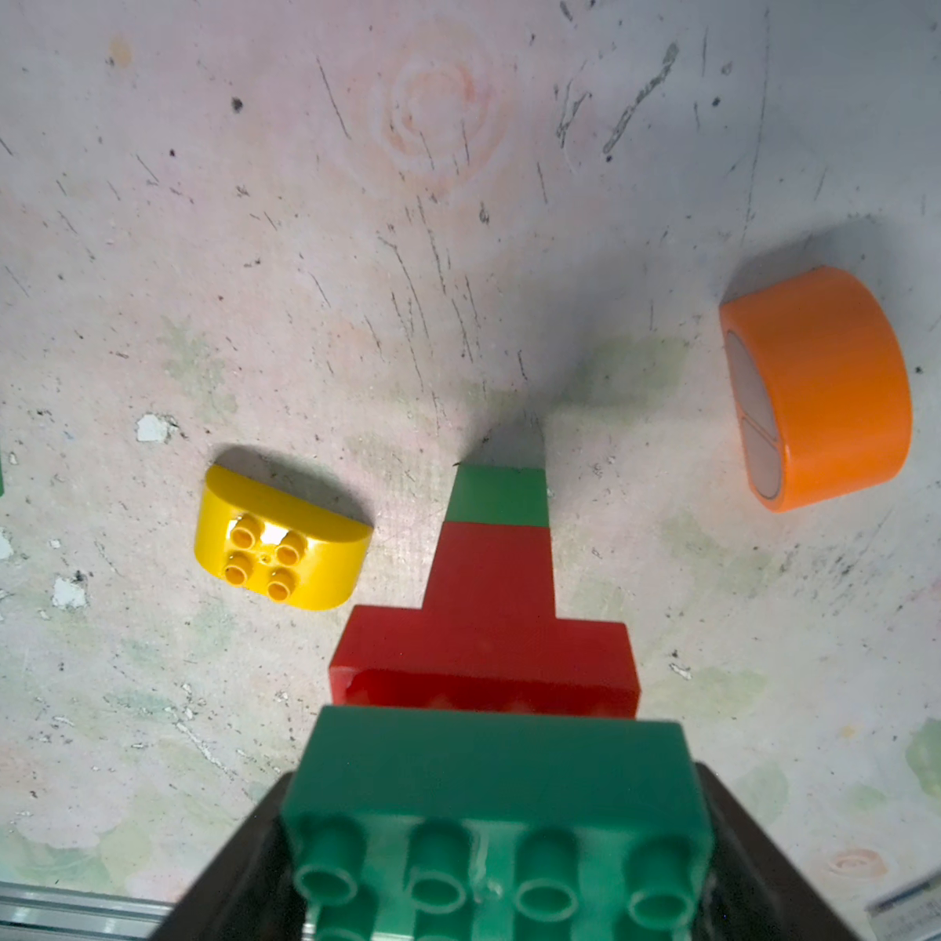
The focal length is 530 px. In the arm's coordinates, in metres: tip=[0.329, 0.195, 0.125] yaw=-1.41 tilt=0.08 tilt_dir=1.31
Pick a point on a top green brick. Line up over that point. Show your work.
Top green brick: pixel (495, 775)
Spot straight below the gripper: (483, 789)
Gap right in the image ≈ 0.003 m
Gap up in the image ≈ 0.018 m
Image right, in the arm's axes = (cos(yaw), sin(yaw)) = (cos(-1.41), sin(-1.41)) = (0.160, -0.987)
Image up, in the arm's axes = (-sin(yaw), cos(yaw)) = (0.987, 0.160)
Move = gap right × image right + gap up × image up = 0.003 × (0.160, -0.987) + 0.018 × (0.987, 0.160) = (0.018, 0.000) m
Goal = tip + move = (0.329, 0.195) + (0.018, 0.000) = (0.347, 0.195) m
Distance to move = √(0.018² + 0.000²) = 0.018 m
Lined up to begin with (within 0.02 m)? 0.018 < 0.02, so yes
